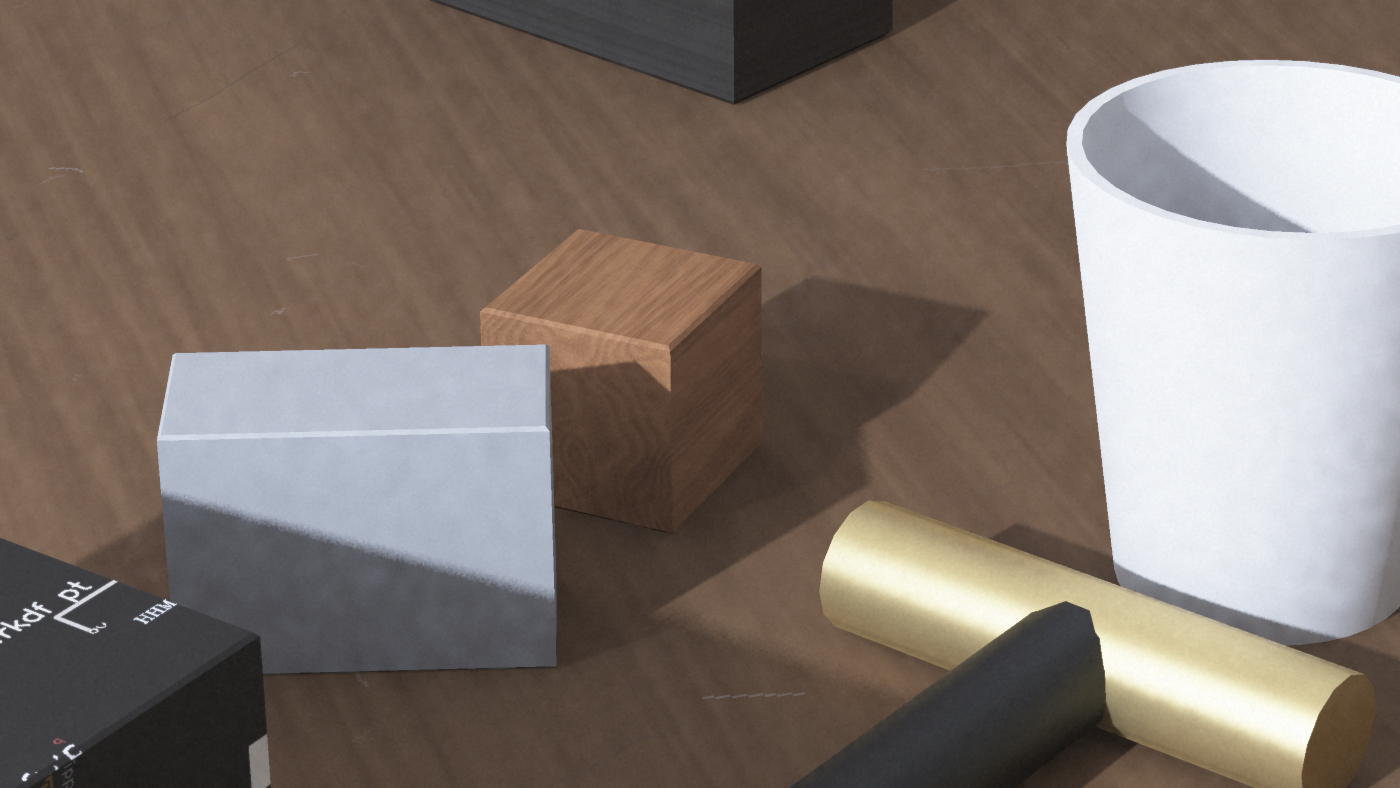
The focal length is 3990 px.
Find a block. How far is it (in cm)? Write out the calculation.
Pixel: (641, 371)
Opposite edges: (593, 515), (647, 242)
Size in pixels = √((647 - 593)² + (515 - 242)²) = 278 px
True size ≈ 6.1 cm
Depth = focal length · true size / size in pixels = 3990 · 6.1 / 278 = 87.6 cm
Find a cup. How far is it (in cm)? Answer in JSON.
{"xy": [1247, 338], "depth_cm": 75.6}
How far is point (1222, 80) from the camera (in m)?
0.81
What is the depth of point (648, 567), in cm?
82.7
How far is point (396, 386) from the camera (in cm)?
78.2
